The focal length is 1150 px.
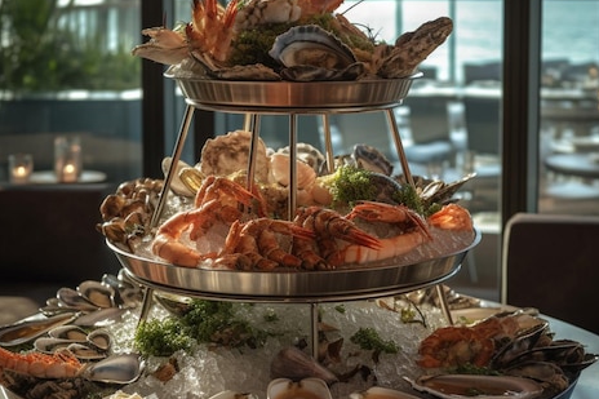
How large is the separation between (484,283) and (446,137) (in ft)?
2.13

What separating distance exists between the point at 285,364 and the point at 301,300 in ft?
0.60

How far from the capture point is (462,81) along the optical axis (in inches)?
192

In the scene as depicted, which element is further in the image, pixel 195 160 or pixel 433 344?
pixel 195 160

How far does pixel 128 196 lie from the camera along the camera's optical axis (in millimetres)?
2880

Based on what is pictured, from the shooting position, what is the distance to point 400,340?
259 centimetres

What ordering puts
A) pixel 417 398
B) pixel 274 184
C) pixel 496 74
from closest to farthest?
pixel 417 398 < pixel 274 184 < pixel 496 74

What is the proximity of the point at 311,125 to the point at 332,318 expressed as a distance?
246cm

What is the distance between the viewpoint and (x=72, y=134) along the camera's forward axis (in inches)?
208

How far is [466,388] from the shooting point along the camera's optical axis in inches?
93.0

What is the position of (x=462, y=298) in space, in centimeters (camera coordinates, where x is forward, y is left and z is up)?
(311, -44, -27)

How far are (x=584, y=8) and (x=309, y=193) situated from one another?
257 centimetres

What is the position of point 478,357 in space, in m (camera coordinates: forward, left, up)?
(2.48, -0.39, -0.34)

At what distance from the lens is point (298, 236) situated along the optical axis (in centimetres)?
224

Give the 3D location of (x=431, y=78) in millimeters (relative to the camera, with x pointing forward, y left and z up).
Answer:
(4908, -563, 517)

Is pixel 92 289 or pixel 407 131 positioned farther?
pixel 407 131

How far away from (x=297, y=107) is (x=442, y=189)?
58 cm

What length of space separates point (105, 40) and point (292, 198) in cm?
305

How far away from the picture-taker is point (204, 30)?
239 cm

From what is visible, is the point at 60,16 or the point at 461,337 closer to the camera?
the point at 461,337

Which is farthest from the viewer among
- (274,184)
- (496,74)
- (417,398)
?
(496,74)

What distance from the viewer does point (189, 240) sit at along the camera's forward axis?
8.06 ft

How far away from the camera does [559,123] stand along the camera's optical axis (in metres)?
4.81
